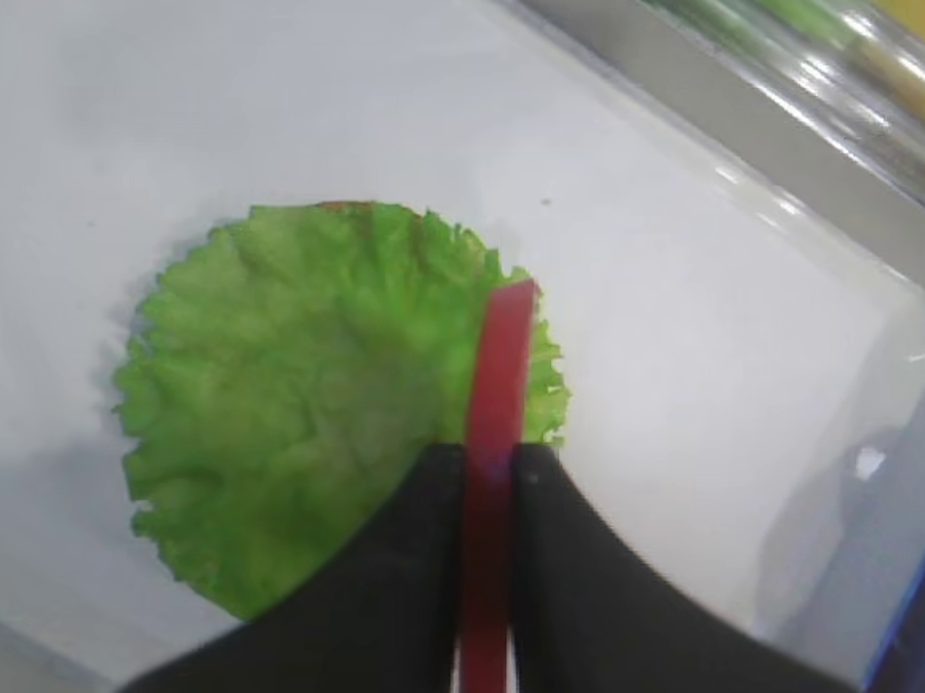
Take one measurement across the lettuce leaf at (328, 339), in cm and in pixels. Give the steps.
True size ≈ 11.6 cm
Edges: (139, 508), (459, 224)
Apparent size = √((459 - 139)² + (508 - 224)²) = 428 px
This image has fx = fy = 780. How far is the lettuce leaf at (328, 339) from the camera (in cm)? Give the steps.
Distance = focal length · true size / apparent size = 780 · 11.6 / 428 = 21.1 cm
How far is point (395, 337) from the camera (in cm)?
21.1
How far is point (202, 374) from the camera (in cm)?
19.8
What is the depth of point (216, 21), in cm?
22.4
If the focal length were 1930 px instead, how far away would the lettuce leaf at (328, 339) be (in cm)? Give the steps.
Distance = focal length · true size / apparent size = 1930 · 11.6 / 428 = 52.3 cm
